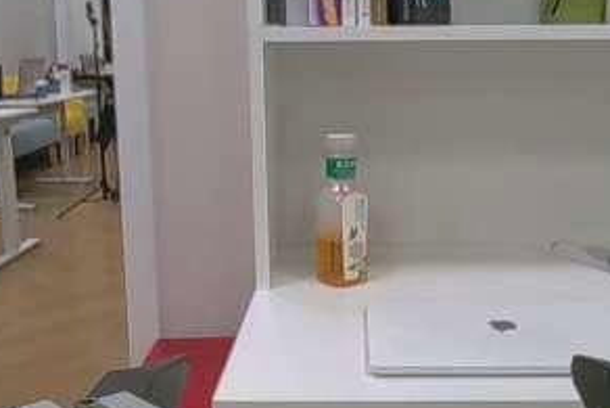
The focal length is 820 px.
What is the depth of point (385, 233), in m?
1.327
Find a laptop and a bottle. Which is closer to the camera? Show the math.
Laptop: pixel (412, 337), depth ~ 89.4 cm
Bottle: pixel (343, 208), depth ~ 108.5 cm
Depths: 89.4 < 108.5
Answer: laptop
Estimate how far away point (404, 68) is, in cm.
128.2
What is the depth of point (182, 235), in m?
1.344
